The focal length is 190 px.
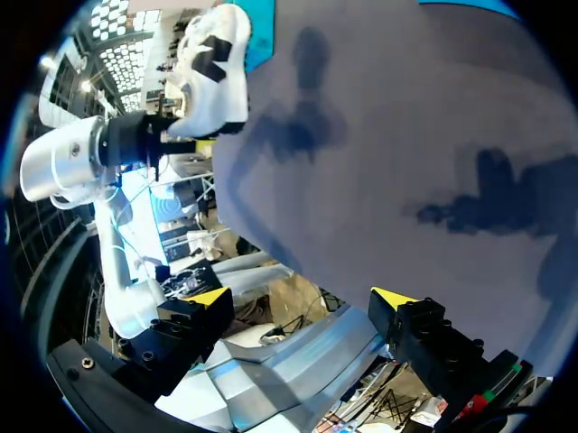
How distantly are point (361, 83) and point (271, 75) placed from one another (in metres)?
0.291

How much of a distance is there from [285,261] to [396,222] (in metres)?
0.378

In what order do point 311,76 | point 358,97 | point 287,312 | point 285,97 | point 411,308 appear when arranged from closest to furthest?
point 411,308, point 358,97, point 311,76, point 285,97, point 287,312

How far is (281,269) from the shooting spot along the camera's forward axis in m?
1.892

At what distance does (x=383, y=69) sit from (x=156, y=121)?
357 millimetres

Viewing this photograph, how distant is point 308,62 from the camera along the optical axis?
31.2 centimetres

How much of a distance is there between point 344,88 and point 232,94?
7.85 inches

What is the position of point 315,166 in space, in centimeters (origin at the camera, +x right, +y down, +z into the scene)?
(2.9, -11.8, 39.2)

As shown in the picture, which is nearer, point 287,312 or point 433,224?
point 433,224

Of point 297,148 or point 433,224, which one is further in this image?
point 297,148

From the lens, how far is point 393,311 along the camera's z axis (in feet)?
0.266

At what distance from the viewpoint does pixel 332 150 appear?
0.348 m

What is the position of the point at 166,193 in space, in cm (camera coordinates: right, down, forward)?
(-197.1, -41.2, 224.2)

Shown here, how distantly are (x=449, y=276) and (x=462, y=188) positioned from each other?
0.463 ft

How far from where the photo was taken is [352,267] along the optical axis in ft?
1.272

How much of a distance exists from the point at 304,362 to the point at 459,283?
20.58 inches

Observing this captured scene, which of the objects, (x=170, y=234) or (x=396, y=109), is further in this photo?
(x=170, y=234)

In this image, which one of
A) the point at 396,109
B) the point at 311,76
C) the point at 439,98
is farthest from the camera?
the point at 311,76

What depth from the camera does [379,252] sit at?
32.8cm

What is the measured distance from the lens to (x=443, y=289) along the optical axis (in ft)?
0.789

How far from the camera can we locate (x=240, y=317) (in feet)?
9.018

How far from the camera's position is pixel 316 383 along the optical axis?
0.453 m

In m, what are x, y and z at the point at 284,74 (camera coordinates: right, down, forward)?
(-0.042, -0.370, 0.370)
